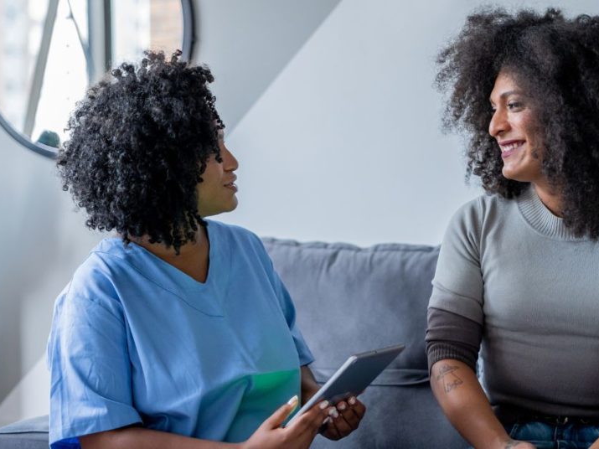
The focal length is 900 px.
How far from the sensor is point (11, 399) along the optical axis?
8.91 ft

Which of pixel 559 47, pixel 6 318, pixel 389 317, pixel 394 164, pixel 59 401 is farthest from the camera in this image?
pixel 6 318

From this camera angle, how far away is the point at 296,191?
2.37 meters

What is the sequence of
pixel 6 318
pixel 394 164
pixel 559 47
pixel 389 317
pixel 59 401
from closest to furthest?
pixel 59 401 → pixel 559 47 → pixel 389 317 → pixel 394 164 → pixel 6 318

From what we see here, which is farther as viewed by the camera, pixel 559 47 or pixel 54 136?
pixel 54 136

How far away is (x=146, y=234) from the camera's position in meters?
1.39

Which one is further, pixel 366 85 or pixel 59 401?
pixel 366 85

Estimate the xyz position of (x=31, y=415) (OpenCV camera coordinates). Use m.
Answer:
(-0.80, 0.57, 2.69)

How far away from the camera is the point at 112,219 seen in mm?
1356

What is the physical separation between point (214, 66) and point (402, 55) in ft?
1.70

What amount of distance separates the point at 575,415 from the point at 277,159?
1.12 m

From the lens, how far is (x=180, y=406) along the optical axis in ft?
4.37

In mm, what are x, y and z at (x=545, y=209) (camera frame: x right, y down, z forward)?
(441, -28, 1602)

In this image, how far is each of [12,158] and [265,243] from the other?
0.99 metres

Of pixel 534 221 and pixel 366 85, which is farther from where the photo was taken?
pixel 366 85

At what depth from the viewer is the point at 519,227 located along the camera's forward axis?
1593mm

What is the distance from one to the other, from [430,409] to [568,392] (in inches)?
14.7

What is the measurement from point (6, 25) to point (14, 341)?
0.95m

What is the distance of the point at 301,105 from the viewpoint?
235 cm

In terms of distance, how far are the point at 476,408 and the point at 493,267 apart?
251 mm

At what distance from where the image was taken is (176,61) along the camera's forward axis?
4.73 feet

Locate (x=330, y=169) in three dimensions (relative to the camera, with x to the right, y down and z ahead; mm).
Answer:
(81, -143, 2328)

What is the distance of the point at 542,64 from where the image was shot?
153cm
